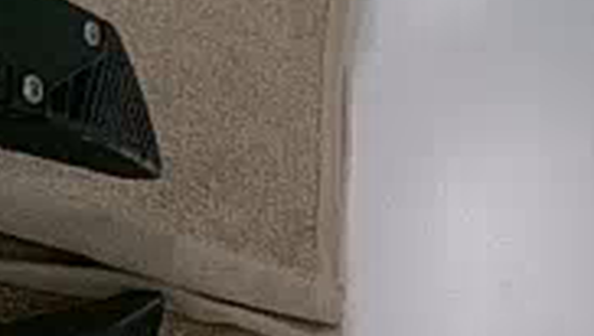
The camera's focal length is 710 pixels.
- How far do you reckon the surface at <363, 73> is from the surface at <406, 226>?
- about 3.2 in
- i need the depth for the surface at <292, 207>
- about 9.4 in
- Distance from the surface at <527, 265> to the surface at <141, 269>?
- about 6.5 in
- Tell me how far into the scene the surface at <288, 210> sits, measured from the camera.
- about 9.3 in
